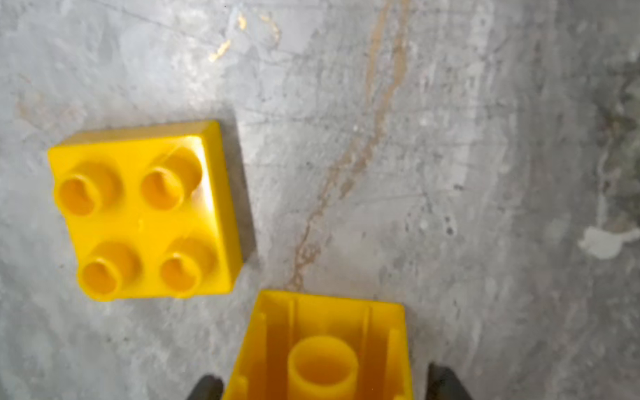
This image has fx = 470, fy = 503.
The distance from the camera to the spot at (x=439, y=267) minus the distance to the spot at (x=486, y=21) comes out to 2.1 centimetres.
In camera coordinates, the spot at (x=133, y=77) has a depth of 9.0 centimetres.
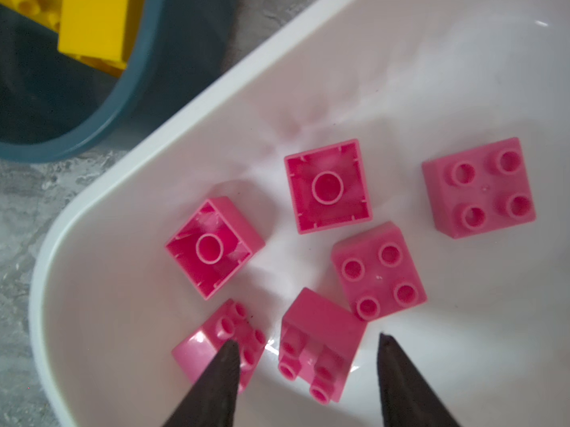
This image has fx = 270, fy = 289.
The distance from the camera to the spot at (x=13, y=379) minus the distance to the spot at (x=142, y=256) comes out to 7.0 centimetres.
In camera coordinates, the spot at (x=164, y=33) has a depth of 8.1 centimetres.
